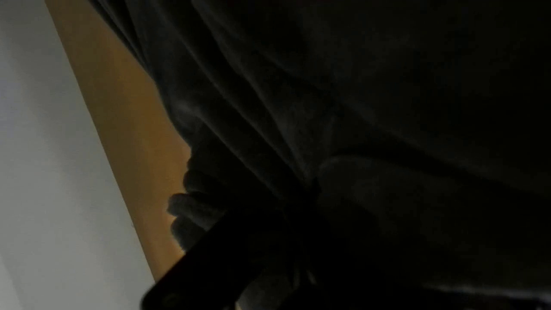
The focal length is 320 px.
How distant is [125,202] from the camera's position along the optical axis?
962 mm

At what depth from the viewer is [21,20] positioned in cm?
97.5

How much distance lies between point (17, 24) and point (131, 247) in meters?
0.781

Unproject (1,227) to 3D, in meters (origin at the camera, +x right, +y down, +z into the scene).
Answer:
(-0.965, 0.249, 1.108)

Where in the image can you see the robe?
(258, 94)

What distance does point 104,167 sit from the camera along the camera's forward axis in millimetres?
1003

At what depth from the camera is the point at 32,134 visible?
3.389ft

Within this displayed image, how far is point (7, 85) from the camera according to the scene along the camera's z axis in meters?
1.020

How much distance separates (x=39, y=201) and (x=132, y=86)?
0.560 m

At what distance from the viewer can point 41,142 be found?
40.67 inches

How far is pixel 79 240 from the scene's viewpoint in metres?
1.067

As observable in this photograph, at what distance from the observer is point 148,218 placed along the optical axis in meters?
0.935

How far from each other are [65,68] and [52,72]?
4.8 cm

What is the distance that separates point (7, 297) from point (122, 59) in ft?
3.153

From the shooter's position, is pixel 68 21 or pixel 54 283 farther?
pixel 54 283

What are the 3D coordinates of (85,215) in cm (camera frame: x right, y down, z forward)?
(-64.0, 19.9, 105.0)
